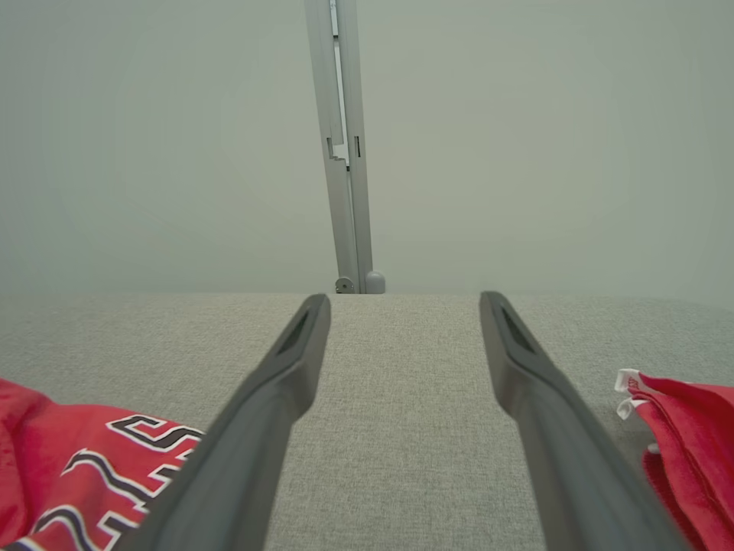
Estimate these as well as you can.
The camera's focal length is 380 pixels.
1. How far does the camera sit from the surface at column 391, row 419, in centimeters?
25.7
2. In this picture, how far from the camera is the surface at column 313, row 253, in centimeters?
74.3
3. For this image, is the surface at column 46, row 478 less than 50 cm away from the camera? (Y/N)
Y
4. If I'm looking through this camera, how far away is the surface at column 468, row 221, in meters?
0.675
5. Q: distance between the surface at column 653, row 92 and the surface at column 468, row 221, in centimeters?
33.9
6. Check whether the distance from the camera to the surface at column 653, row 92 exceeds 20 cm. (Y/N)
Y
